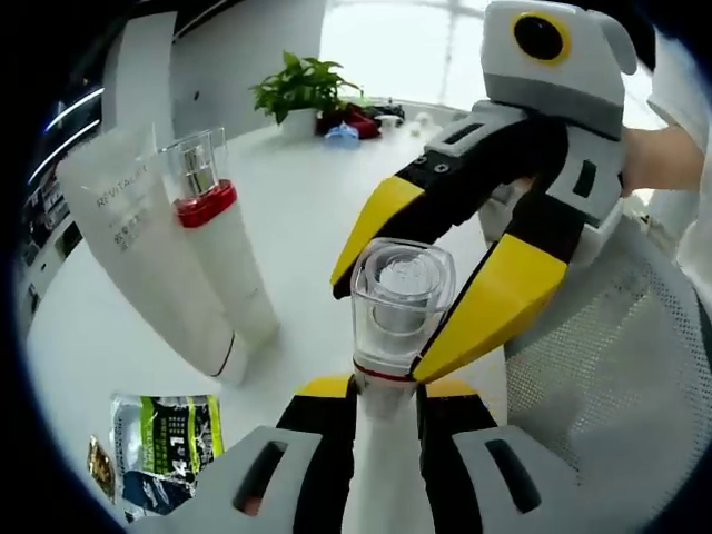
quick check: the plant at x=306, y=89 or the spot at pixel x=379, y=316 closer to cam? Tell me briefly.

The spot at pixel x=379, y=316, I think.

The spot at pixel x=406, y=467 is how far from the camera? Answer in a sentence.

It's 117 mm away.

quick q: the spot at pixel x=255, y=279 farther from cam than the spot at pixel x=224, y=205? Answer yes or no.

Yes

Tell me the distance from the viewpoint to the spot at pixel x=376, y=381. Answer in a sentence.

Its depth is about 81 mm.

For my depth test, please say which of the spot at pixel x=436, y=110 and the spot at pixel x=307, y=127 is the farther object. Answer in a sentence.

The spot at pixel x=436, y=110 is farther.

